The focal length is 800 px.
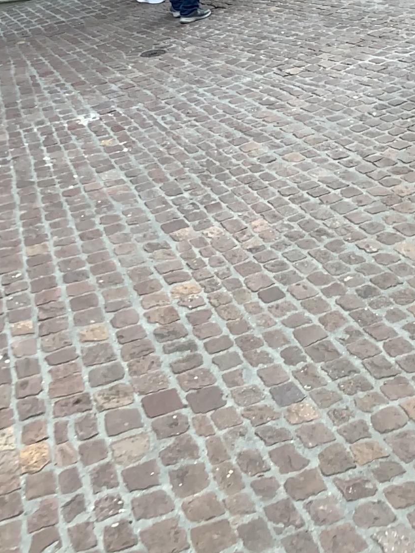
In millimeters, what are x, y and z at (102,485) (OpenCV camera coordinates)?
(-262, 523, 2057)

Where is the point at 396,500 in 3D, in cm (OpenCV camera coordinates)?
(45, 53, 191)

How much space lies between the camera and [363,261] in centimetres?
286

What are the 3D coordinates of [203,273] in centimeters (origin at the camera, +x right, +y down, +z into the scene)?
(-2, -1, 290)

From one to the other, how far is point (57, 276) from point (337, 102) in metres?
2.06

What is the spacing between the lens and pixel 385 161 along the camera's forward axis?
141 inches

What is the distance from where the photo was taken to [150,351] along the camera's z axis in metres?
2.53

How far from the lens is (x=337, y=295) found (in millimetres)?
2686

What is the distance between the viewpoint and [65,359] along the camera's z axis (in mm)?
2541

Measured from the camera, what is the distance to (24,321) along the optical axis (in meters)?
2.76

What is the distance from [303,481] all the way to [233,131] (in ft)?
8.11

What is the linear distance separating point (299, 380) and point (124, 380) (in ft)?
1.70

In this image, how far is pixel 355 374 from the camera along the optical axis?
7.63ft

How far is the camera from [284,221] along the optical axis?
3.19 metres

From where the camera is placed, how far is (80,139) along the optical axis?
4.31 metres
